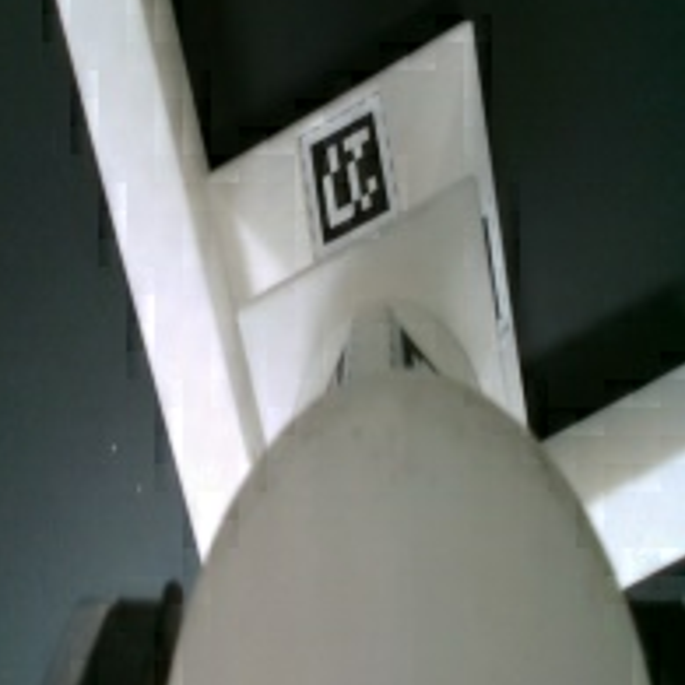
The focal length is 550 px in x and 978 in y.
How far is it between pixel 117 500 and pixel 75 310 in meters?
0.040

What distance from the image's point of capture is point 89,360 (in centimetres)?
19.1

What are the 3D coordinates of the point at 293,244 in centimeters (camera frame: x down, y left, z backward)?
(-1.8, 1.6, -17.7)

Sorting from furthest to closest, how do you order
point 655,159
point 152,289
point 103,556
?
point 103,556 > point 655,159 > point 152,289

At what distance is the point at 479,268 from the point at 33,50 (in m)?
0.142

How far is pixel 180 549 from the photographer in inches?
7.94

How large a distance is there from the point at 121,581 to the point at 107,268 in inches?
2.56

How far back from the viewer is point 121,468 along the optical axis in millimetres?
197

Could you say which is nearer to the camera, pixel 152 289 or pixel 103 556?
pixel 152 289

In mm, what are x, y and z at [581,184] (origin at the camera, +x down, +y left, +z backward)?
(-29, -79, -181)

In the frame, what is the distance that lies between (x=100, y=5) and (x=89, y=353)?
73 millimetres

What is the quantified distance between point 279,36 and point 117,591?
126mm

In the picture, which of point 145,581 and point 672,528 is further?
point 145,581

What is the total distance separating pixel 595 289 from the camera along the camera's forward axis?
0.187 metres

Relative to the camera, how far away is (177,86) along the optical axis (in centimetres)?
16.2

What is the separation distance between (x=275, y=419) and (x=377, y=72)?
0.254 feet

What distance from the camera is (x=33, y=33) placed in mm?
174

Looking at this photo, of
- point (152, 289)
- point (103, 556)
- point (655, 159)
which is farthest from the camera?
point (103, 556)

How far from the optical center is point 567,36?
17.4 cm

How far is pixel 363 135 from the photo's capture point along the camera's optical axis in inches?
6.76

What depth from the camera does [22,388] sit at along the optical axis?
0.632 feet

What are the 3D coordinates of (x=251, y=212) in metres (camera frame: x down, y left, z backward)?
(-0.023, 0.029, -0.176)

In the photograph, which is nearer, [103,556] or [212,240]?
[212,240]
